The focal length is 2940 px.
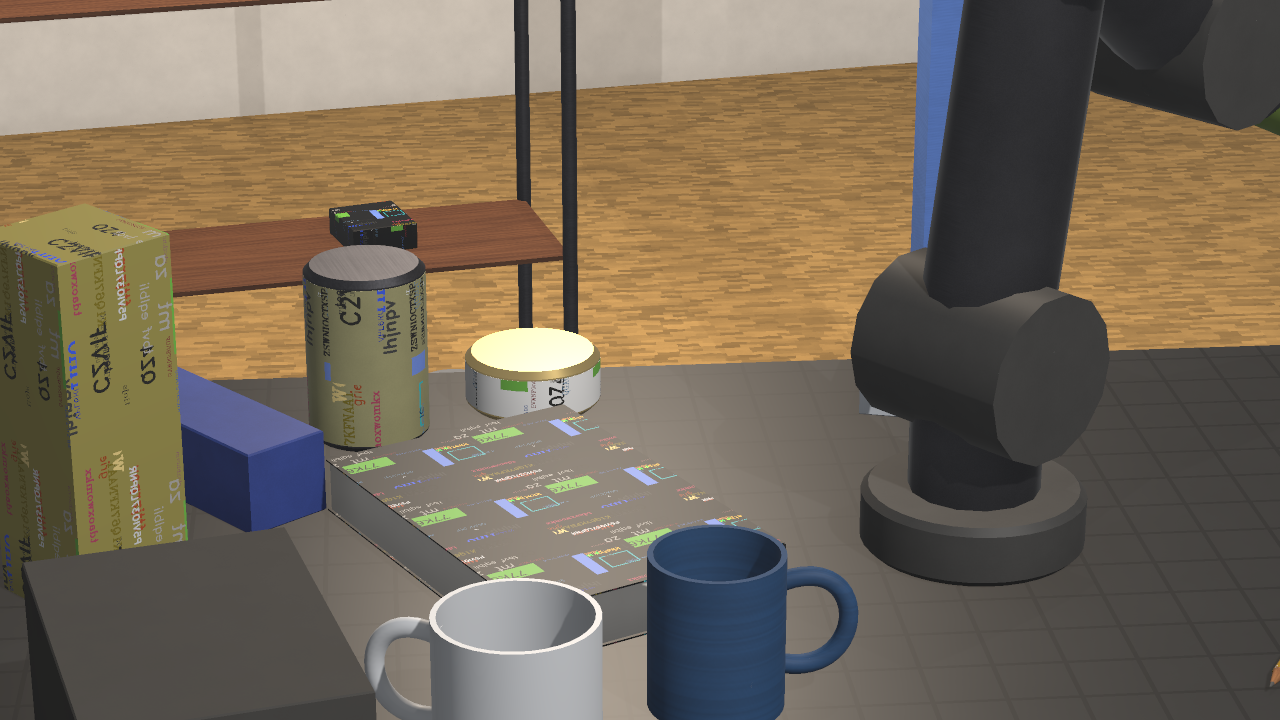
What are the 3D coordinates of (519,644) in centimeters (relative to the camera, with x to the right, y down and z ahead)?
(-5.9, 13.9, 143.9)

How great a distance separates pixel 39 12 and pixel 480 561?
155.0 cm

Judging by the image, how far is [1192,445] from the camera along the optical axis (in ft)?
5.871

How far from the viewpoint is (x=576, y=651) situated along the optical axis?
136.7 cm

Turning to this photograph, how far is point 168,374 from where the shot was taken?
1.551 meters

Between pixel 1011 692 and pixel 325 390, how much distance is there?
493mm

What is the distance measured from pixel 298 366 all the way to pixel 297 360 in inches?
0.84

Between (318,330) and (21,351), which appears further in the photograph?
(318,330)

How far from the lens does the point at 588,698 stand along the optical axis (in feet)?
4.538

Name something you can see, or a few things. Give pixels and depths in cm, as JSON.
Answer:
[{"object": "mug", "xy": [729, 623], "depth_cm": 142.6}]

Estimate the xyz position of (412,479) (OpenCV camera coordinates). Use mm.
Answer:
(-129, 68, 1661)

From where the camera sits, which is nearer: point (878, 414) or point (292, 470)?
point (292, 470)

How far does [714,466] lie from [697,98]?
10.349ft

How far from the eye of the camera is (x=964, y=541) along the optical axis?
1.592m

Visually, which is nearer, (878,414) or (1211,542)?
(1211,542)

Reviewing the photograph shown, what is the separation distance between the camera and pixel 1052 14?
153.4cm

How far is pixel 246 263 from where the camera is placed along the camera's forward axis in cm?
316.4

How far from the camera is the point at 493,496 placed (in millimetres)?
1639
